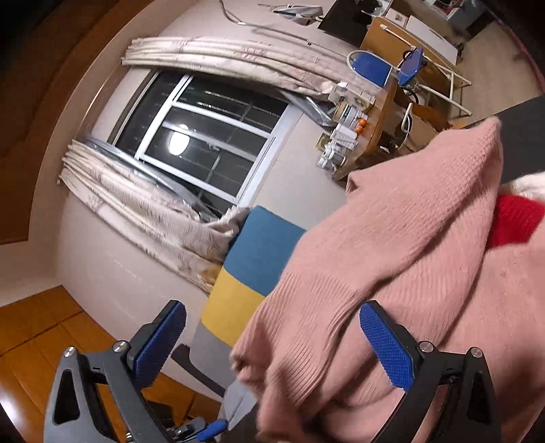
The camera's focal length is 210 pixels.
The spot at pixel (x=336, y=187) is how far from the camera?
1243 mm.
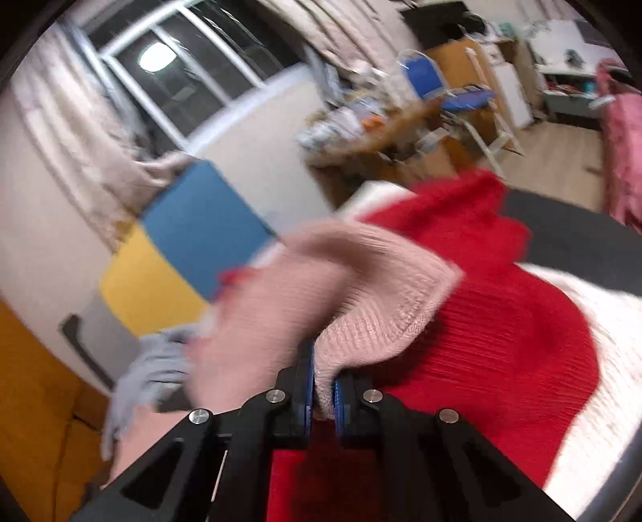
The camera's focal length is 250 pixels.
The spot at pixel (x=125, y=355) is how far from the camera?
854 mm.
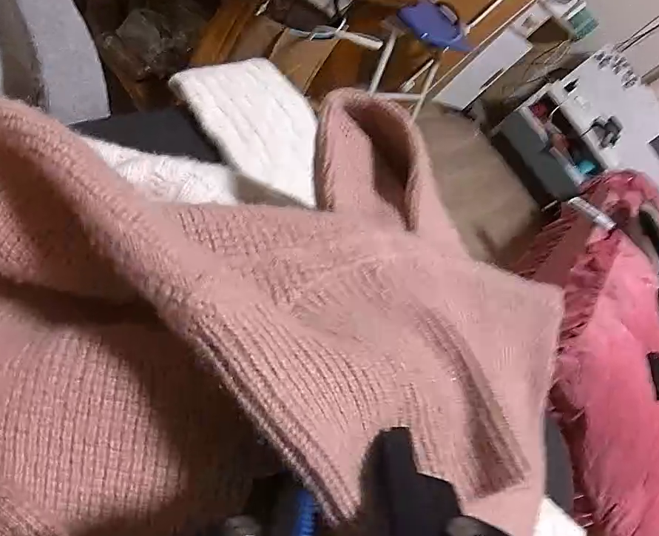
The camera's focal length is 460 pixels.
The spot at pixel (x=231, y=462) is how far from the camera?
104 mm.
